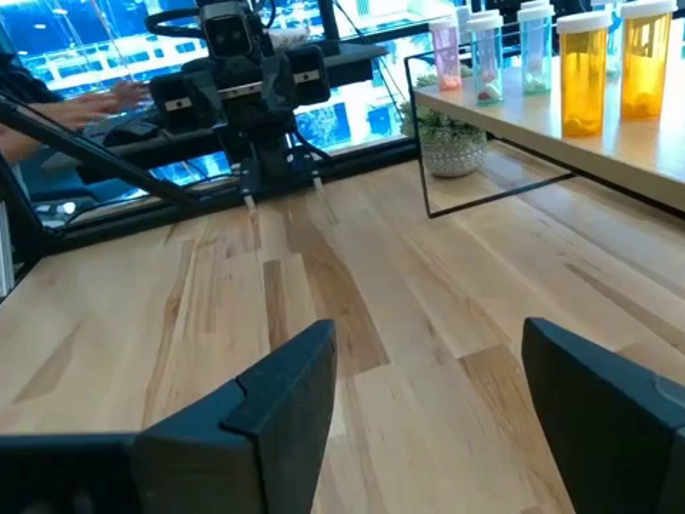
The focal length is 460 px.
The estimated depth of the surface at x=110, y=350 from the camera is 0.448 m.
The real-world distance between the surface at x=628, y=172 and the surface at x=147, y=276 is approximately 0.529 m.
Depth-wise, of the surface at x=628, y=172 and the surface at x=147, y=276, the nearer is the surface at x=628, y=172.
The surface at x=547, y=164 and the surface at x=154, y=93 sit about 0.500 m from each other.
The surface at x=154, y=93 is at a depth of 0.518 m.
